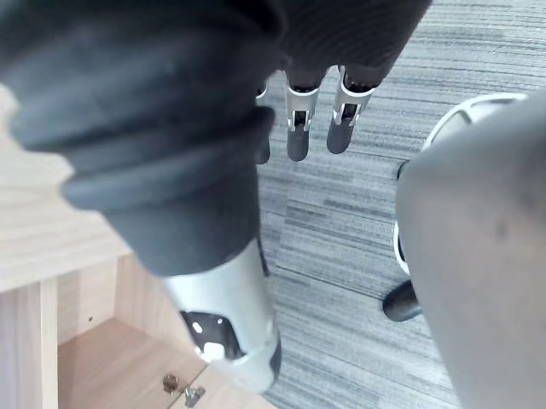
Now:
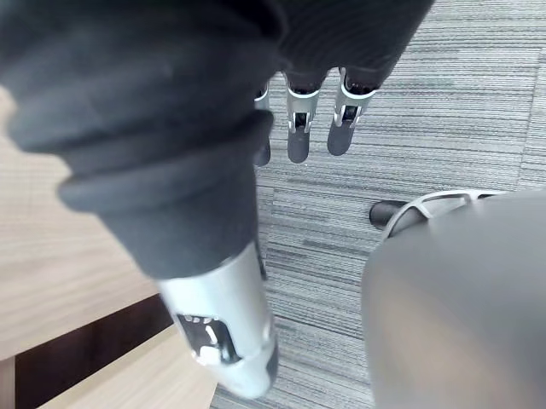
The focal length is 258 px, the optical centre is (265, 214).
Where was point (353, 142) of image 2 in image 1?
[386, 98]
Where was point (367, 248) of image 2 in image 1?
[390, 210]
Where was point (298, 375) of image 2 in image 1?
[309, 327]
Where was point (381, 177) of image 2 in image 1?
[414, 136]
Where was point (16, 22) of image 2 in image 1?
on the gripper
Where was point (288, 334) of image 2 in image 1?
[302, 289]
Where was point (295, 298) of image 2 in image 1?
[312, 256]
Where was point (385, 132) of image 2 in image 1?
[422, 86]
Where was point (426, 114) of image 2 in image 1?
[471, 68]
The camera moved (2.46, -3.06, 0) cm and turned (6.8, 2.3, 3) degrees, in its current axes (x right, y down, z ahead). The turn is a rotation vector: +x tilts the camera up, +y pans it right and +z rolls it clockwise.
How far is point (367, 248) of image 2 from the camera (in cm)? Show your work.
Same point in image 1: (390, 210)
Lens distortion: small
With the camera's turn undone = (390, 210) rotated by (-6.8, -2.3, -3) degrees = (378, 234)
Disparity in y = 234 − 248 = -14 px
Pixels from centre = 234 − 214 = 20 px
Depth = (focal length × move down − pixels from centre × move ahead) ÷ disparity = (258 × (-3.06) − 20 × 0) ÷ (-14) = (-789.48 − 0) ÷ (-14) = -789.48 ÷ (-14) = 56.4 cm
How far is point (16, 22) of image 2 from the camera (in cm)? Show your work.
Same point in image 1: it moves with the camera, so can't triangulate
Depth ≈ 3.5 cm
